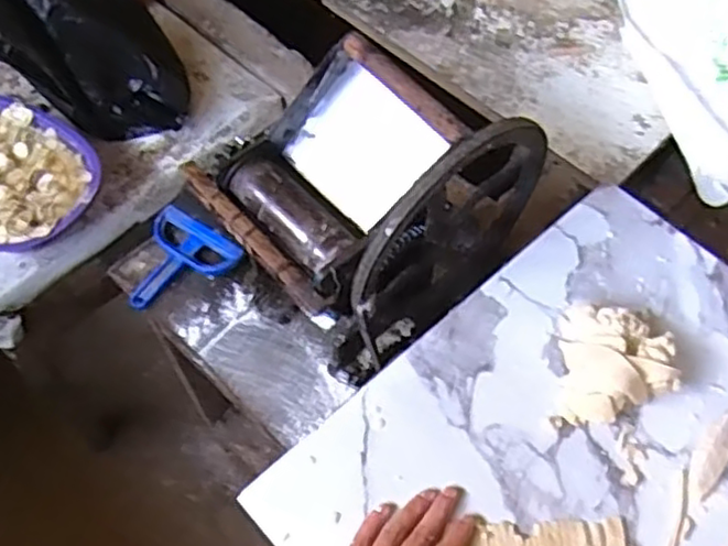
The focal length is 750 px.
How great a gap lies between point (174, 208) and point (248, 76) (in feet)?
0.972

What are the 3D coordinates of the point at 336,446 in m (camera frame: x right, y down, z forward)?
(-0.024, 0.149, 0.645)

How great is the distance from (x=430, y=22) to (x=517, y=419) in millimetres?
800

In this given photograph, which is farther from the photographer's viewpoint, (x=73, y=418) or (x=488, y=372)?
(x=73, y=418)

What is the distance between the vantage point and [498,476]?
2.065 feet

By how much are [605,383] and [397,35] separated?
2.527ft

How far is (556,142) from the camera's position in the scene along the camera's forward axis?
109.9 centimetres

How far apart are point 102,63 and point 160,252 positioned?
0.912ft

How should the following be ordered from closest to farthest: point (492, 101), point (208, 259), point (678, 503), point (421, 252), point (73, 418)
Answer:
point (678, 503)
point (421, 252)
point (208, 259)
point (492, 101)
point (73, 418)

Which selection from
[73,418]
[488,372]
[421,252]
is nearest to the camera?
[488,372]

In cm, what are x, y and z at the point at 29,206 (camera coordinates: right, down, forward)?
(-44.4, -8.8, 100.3)

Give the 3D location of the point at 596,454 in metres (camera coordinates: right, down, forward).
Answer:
(0.199, 0.155, 0.638)

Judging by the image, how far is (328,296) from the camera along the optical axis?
73.0 cm

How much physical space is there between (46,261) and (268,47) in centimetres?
49.3

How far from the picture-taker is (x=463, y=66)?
3.880 feet

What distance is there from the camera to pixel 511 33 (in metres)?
1.227

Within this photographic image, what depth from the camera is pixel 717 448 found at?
2.076 ft

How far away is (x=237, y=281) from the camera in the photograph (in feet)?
3.242

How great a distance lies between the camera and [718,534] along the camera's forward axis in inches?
23.69

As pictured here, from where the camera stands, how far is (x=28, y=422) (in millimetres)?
1643

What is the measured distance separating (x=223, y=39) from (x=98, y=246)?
421 mm

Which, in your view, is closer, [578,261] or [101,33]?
[578,261]

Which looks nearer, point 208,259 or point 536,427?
point 536,427
